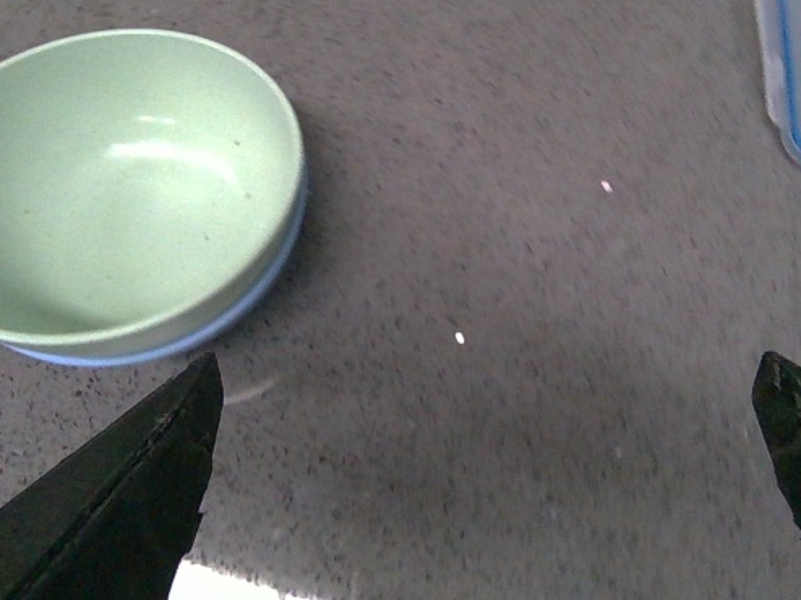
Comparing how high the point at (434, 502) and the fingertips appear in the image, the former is lower.
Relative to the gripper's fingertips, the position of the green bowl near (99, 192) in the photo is higher.
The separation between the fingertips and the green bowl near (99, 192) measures 240 mm.
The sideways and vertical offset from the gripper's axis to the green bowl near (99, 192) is 151 mm to the left and 60 mm down.
